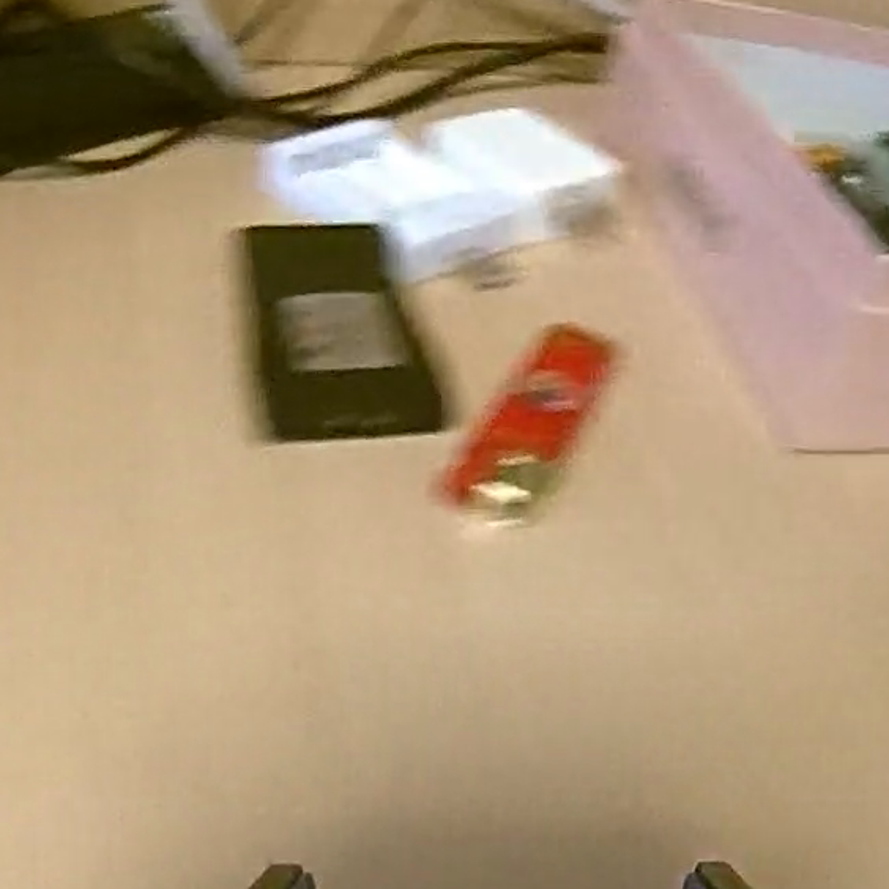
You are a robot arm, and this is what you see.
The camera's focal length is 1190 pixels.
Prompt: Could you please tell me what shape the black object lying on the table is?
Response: It is roughly rectangular, like a flat box.

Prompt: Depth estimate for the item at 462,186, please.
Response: About 376 mm

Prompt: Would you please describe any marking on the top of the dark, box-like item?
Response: It has a pale greyish, roughly rectangular patch on its top.

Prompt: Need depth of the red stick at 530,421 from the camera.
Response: About 309 mm

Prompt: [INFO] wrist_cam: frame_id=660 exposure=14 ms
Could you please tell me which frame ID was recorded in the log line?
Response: The recorded frame ID was 660.

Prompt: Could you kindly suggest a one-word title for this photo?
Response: Tabletop

